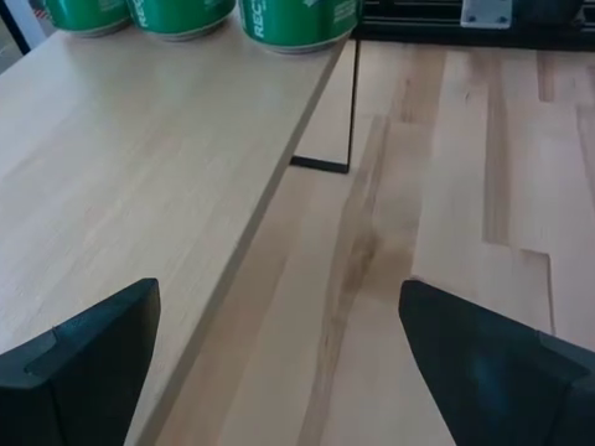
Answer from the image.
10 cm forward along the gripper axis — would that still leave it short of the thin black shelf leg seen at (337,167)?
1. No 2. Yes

2

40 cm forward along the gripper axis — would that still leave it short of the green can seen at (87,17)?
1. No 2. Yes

1

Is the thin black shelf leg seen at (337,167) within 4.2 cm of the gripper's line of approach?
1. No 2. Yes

1

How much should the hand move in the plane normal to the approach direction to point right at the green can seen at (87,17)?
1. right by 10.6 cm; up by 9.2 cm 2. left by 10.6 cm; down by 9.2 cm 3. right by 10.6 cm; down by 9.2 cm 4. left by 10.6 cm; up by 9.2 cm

4

